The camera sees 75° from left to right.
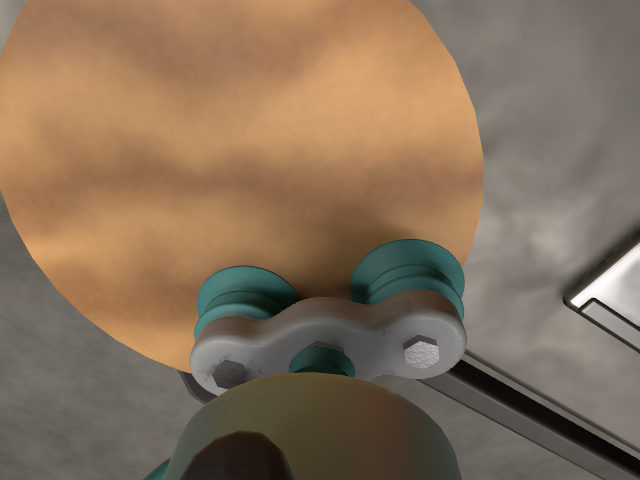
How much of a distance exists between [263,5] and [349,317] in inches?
2.84

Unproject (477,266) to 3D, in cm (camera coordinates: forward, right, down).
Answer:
(32.2, 12.1, 2.0)

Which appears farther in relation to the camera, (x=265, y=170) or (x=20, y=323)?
(x=20, y=323)

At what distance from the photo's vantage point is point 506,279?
0.326m

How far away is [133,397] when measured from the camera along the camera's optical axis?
162.1 centimetres

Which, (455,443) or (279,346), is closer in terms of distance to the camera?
(279,346)

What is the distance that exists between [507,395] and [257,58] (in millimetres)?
361

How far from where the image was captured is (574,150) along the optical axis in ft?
0.907

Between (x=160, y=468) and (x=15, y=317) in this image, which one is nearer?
(x=160, y=468)

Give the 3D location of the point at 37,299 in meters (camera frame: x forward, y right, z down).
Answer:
(1.416, -0.956, 0.201)

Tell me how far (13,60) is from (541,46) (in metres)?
0.263

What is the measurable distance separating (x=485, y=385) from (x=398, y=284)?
294 mm

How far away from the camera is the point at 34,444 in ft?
5.887

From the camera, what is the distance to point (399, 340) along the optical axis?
0.326ft

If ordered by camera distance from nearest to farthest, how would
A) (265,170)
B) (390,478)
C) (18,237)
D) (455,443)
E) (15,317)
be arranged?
(390,478), (265,170), (18,237), (15,317), (455,443)

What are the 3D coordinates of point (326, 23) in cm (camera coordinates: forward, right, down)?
(9.1, 0.1, -4.7)

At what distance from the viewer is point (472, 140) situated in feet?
0.330

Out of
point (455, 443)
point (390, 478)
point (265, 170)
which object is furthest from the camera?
point (455, 443)

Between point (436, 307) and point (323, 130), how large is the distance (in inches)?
1.96

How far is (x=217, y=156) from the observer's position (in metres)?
0.106

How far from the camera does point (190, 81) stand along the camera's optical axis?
0.098 m

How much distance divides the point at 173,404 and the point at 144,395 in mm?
115

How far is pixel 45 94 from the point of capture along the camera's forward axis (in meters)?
0.101
